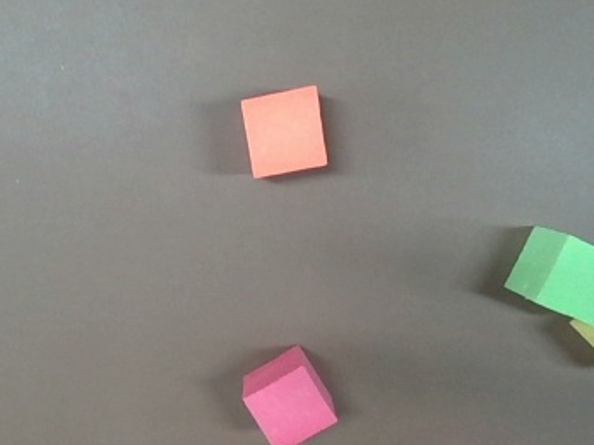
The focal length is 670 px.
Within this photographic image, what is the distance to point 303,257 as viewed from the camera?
0.603 m

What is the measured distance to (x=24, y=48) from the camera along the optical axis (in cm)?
56.2

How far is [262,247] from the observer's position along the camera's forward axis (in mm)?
599

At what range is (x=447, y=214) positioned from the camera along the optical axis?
60.8 cm

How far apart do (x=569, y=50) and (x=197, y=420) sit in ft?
1.511

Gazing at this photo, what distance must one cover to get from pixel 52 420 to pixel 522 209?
475 mm

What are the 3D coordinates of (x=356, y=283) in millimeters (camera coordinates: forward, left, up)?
(609, -53, -56)

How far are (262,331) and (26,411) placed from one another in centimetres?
24.2

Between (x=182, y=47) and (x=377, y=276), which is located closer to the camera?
(x=182, y=47)

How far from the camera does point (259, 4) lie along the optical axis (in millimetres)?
574

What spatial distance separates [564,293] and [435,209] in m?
0.125

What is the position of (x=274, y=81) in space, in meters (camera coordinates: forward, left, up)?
(0.583, 0.021, 0.120)

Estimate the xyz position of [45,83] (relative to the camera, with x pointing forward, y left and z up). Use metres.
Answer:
(0.567, 0.219, 0.122)

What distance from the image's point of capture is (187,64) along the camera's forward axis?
0.575m

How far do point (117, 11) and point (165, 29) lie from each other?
0.044 m

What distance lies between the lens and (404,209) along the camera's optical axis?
1.984 ft

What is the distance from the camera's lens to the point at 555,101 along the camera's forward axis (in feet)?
1.980

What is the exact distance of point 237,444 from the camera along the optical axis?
61.9cm

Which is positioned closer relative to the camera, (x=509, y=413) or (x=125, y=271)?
(x=125, y=271)

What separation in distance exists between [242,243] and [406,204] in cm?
14.9
